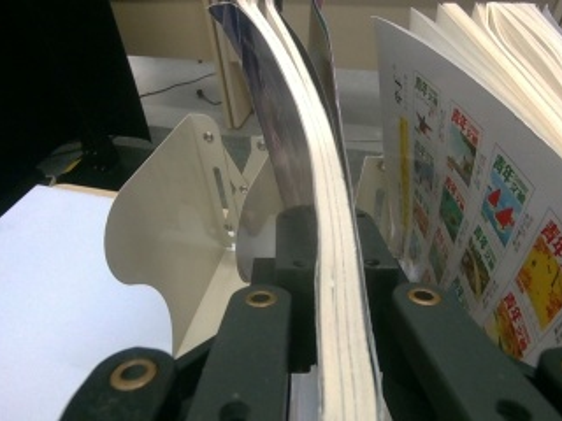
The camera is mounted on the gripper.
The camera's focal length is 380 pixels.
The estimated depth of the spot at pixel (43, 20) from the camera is 1181 millimetres.
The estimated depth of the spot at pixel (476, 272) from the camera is 160 millimetres.
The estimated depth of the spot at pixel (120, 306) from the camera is 387 millimetres.
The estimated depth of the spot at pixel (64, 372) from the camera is 341 millimetres.
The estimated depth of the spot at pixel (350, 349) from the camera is 64 millimetres.
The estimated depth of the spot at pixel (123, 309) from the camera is 384 millimetres.
